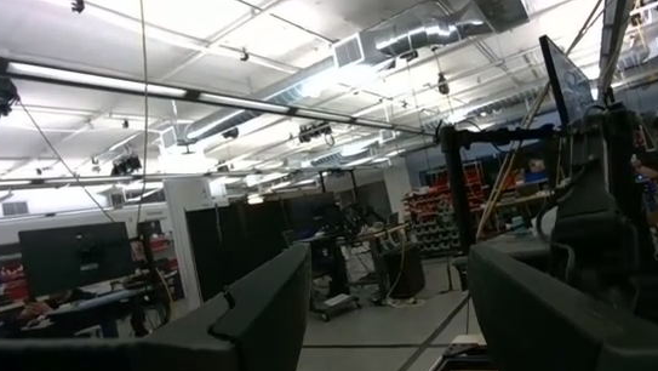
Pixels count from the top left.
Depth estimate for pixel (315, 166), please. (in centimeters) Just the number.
557.1
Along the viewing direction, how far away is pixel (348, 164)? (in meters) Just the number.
5.542
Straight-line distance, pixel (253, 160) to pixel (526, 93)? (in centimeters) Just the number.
391.0
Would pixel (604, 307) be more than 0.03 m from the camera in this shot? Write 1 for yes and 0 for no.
1
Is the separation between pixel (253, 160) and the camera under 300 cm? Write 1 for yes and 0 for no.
0
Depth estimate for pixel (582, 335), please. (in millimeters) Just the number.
58
